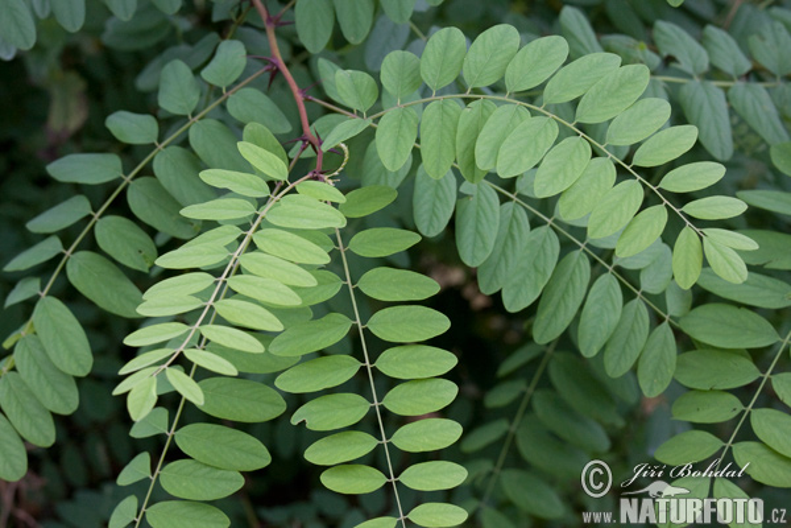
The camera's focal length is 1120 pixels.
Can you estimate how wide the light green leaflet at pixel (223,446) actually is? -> about 1.5 centimetres
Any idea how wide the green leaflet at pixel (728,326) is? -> about 1.7 centimetres
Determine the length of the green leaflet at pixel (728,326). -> about 4.0 centimetres
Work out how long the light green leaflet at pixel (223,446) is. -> about 3.6 centimetres
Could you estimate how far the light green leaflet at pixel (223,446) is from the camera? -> about 41.7 centimetres
